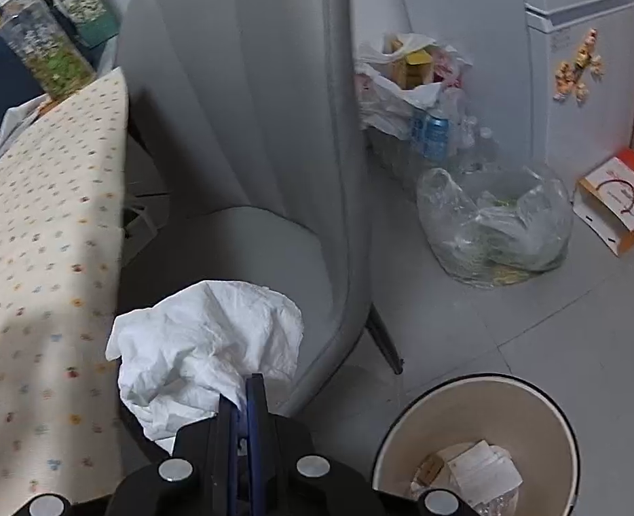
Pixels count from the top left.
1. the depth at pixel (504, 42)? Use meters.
0.753 meters
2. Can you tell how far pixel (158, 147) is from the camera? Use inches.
26.1 inches
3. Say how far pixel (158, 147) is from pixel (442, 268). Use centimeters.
72.8 centimeters
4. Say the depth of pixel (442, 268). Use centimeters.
103.3 centimeters
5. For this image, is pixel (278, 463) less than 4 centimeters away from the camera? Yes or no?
no
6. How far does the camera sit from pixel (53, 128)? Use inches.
18.9 inches
